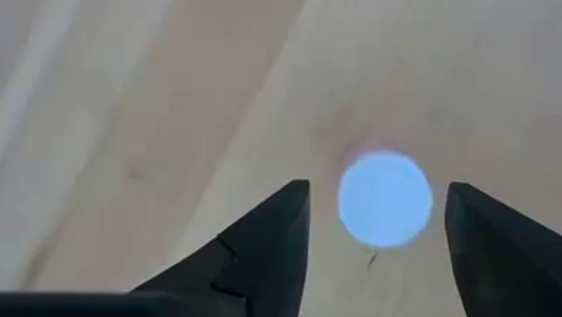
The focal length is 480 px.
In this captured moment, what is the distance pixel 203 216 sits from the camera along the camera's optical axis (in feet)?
0.67

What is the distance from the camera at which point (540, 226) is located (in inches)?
3.03

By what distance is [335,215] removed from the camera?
19.5cm

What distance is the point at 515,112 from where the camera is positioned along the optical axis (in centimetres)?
17.9

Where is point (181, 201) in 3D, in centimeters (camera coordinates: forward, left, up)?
(20.3, 4.0, -1.7)

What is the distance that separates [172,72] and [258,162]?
50mm

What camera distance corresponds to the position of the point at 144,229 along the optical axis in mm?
207

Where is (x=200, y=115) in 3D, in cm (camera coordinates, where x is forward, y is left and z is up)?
(19.7, 3.2, 1.8)

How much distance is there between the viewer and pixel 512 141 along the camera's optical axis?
18.1cm

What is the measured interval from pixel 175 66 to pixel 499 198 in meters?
0.14

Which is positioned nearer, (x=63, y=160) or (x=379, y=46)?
(x=379, y=46)

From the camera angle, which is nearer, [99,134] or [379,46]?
[379,46]

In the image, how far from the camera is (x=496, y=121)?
7.13 inches

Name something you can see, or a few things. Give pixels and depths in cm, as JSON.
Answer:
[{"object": "small bottle", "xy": [385, 200], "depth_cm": 12.9}]

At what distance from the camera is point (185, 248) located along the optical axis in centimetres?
20.6

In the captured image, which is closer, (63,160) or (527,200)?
(527,200)

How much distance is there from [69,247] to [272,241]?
164 mm

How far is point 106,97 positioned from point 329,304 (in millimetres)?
125
